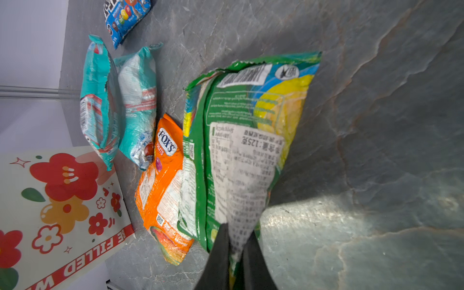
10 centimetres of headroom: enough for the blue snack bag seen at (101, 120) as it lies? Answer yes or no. Yes
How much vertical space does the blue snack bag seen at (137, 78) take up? 4.5 centimetres
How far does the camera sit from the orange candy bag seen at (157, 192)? 19.3 centimetres
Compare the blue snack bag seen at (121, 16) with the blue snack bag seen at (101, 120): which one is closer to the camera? The blue snack bag seen at (101, 120)
